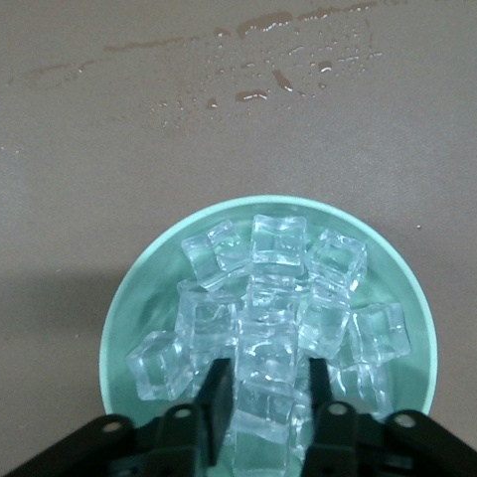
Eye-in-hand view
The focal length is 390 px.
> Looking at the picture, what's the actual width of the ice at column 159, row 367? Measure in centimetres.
2.3
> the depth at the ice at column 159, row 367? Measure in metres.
0.161
